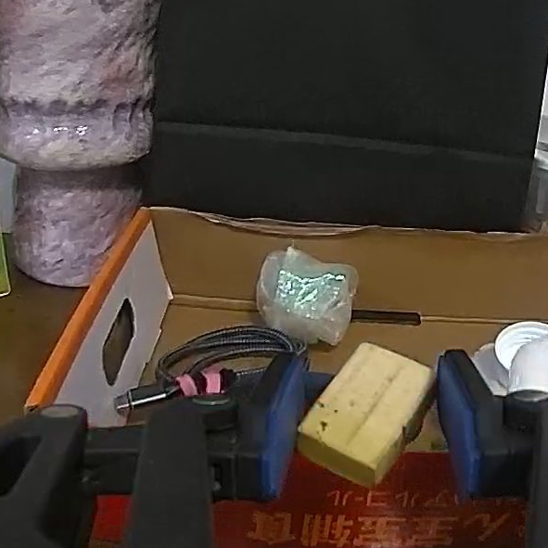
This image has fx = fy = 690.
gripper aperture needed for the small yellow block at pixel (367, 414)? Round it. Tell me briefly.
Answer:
2cm or so.
